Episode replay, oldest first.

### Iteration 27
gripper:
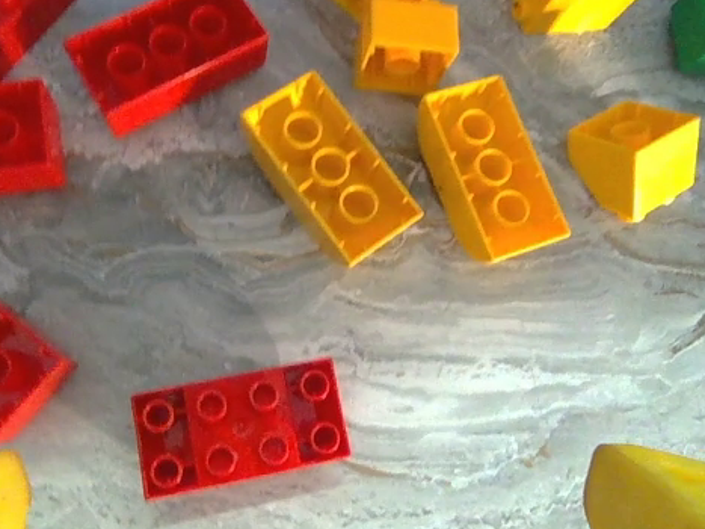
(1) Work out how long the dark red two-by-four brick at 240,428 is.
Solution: 62 millimetres.
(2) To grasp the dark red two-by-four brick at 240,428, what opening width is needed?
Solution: 31 millimetres.

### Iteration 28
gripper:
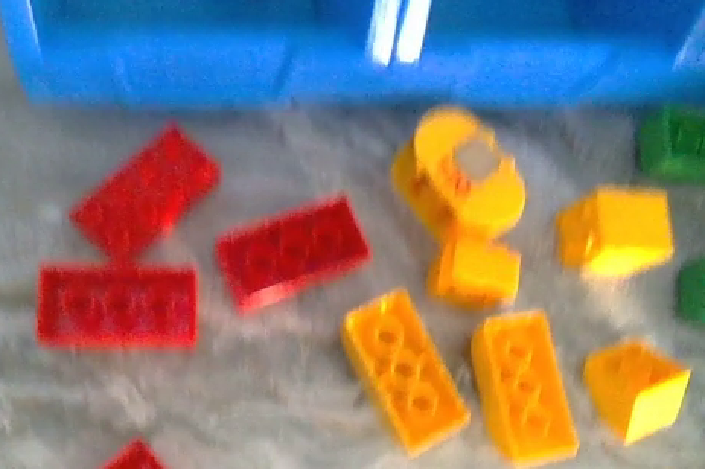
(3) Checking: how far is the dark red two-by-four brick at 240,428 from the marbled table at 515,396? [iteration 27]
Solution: 101 millimetres.
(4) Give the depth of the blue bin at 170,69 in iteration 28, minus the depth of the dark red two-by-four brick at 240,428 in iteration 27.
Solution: 63 millimetres.
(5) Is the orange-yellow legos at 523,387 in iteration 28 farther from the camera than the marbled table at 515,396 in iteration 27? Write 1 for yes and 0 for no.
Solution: 1
